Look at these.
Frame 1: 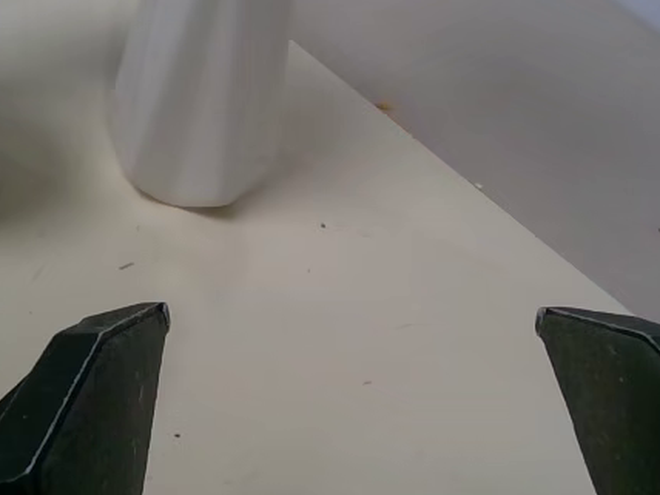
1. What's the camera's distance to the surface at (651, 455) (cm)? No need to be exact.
roughly 8 cm
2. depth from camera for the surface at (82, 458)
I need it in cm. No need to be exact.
roughly 7 cm
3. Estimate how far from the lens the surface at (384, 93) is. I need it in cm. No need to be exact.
roughly 41 cm
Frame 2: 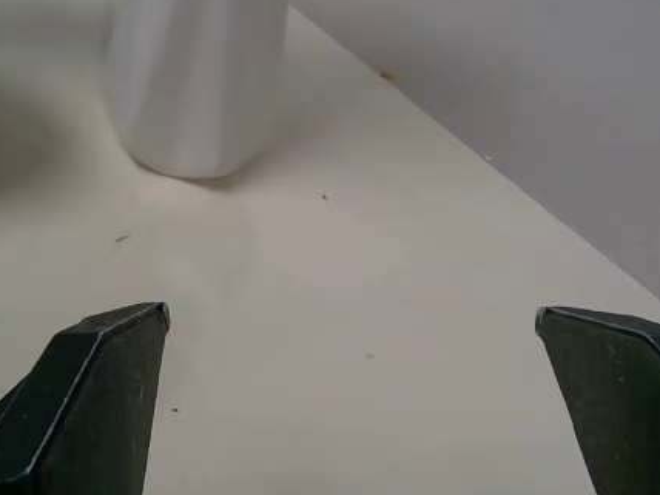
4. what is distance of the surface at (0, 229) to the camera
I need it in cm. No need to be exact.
roughly 24 cm
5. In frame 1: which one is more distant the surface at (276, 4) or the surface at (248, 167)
the surface at (248, 167)
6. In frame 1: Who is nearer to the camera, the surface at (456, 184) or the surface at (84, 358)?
the surface at (84, 358)
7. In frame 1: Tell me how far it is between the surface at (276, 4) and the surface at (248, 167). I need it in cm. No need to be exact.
roughly 8 cm
